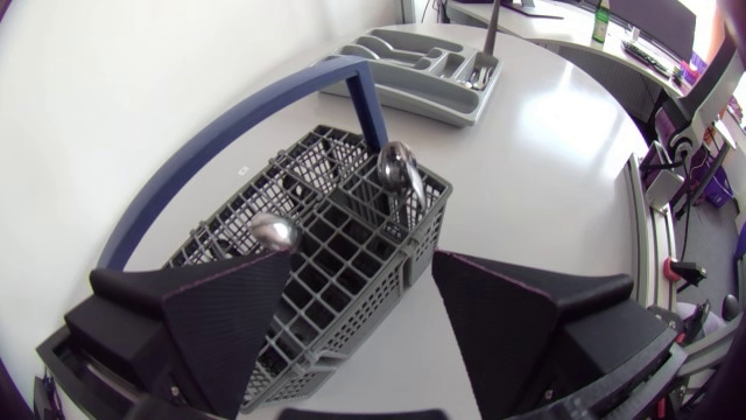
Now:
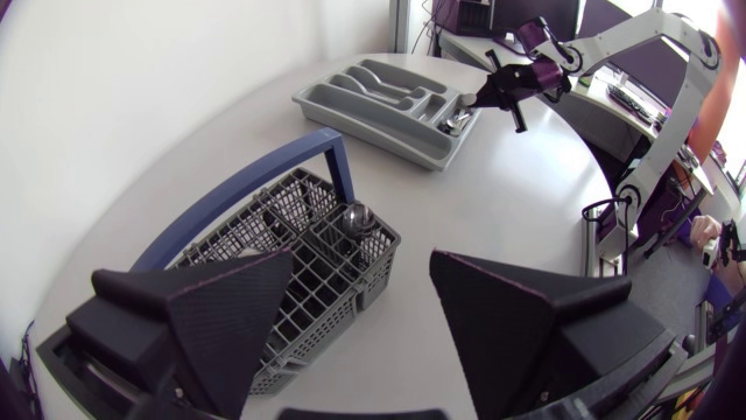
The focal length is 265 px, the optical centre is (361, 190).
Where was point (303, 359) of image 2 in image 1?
[341, 351]
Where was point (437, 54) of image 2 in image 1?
[447, 22]
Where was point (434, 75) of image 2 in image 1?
[447, 37]
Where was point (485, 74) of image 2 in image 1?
[500, 35]
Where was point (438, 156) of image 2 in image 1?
[466, 111]
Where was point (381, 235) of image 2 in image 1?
[427, 186]
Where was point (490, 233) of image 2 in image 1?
[533, 187]
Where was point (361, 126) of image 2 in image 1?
[381, 88]
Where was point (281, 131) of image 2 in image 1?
[295, 107]
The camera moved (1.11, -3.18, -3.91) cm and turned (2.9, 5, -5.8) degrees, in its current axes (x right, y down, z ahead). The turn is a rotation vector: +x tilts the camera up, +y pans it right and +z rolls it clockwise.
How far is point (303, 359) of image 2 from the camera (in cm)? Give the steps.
In image 1: (341, 351)
Lens distortion: too large to triangulate
Depth by eye ≈ 22.6 cm
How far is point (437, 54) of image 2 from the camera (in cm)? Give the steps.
In image 1: (447, 22)
Lens distortion: too large to triangulate
Depth by eye ≈ 136.9 cm
